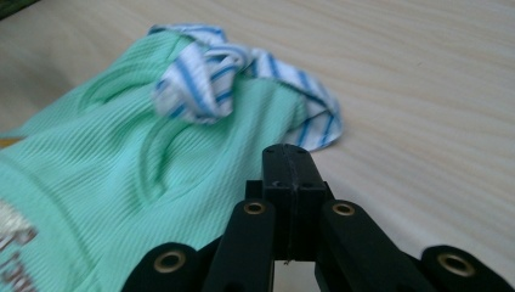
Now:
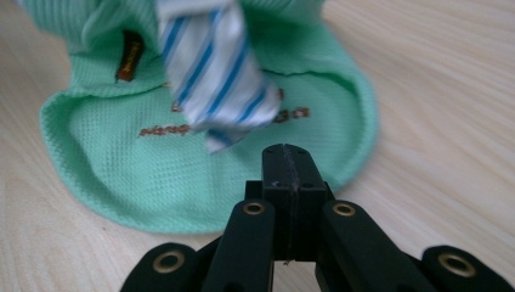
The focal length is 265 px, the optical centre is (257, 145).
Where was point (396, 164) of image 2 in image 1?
hidden
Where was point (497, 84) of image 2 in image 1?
[365, 156]
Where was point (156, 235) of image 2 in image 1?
out of view
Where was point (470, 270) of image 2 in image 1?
on the gripper
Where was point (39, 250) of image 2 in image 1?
out of view
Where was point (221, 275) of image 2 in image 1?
on the gripper
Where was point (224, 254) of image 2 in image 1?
on the gripper
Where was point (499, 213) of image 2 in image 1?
out of view
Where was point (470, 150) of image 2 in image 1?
hidden
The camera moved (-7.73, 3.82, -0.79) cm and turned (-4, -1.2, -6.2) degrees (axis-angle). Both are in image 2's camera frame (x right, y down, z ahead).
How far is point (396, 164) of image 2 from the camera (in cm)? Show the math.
In image 1: hidden, so can't triangulate
Estimated depth ≈ 13.5 cm
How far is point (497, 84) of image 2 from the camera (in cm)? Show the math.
In image 1: (365, 156)
Lens distortion: small
Corrected for the turn = (365, 156) rotated by (4, 1.2, 6.2) degrees = (370, 150)
Parallax in x = 370 − 497 = -127 px
Pixels from centre = 370 − 257 = 113 px
Depth = (focal length × move right − pixels from centre × move ahead) ÷ parallax = (265 × (-7.73) − 113 × (-0.79)) ÷ (-127) = (-2048.45 − (-89.27)) ÷ (-127) = -1959.18 ÷ (-127) = 15.4 cm
